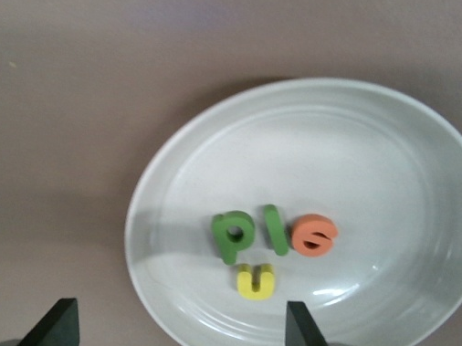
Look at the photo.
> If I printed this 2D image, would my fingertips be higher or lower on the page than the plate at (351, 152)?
lower
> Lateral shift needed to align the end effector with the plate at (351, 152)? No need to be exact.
right 9 centimetres
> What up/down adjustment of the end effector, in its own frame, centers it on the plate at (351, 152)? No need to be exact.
up 7 centimetres
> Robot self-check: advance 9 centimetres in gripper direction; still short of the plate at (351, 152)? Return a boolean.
false
